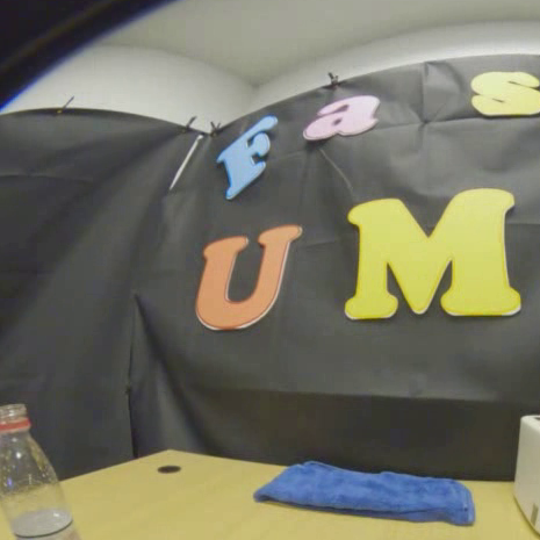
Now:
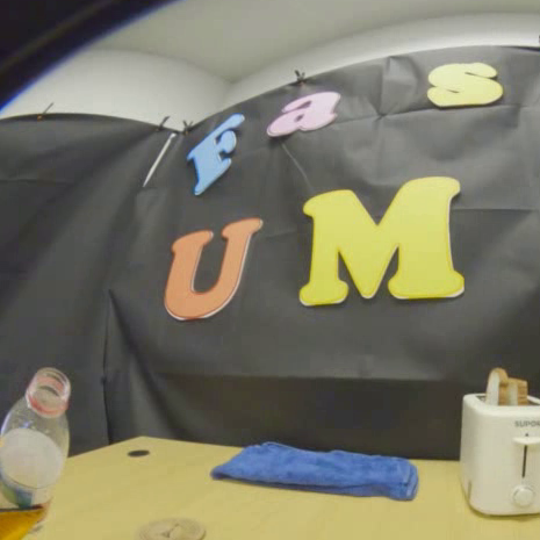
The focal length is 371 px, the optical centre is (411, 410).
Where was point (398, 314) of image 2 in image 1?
[451, 331]
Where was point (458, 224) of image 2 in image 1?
[512, 239]
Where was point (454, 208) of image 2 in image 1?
[508, 222]
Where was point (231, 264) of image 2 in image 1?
[269, 272]
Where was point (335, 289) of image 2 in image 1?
[383, 303]
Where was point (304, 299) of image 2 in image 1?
[350, 312]
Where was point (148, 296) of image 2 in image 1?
[177, 303]
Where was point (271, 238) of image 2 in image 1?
[311, 247]
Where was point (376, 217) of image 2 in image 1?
[427, 229]
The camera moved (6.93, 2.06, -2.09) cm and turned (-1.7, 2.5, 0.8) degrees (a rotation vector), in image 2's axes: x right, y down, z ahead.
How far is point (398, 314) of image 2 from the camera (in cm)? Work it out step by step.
Match in image 1: (451, 331)
Lens distortion: too large to triangulate
Depth by eye ≈ 70.4 cm
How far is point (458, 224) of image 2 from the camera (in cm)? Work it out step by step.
Match in image 1: (512, 239)
Lens distortion: too large to triangulate
Depth by eye ≈ 64.1 cm
